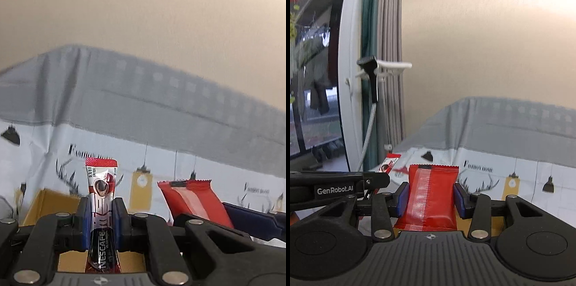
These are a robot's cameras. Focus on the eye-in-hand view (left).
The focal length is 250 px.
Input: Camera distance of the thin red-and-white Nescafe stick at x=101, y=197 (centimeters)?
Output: 14.3 centimetres
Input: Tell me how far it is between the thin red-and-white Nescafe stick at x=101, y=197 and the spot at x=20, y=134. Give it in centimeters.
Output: 54.7 centimetres
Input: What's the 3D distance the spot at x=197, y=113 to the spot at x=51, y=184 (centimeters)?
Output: 50.1 centimetres
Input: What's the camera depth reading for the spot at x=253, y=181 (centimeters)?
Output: 85.5 centimetres
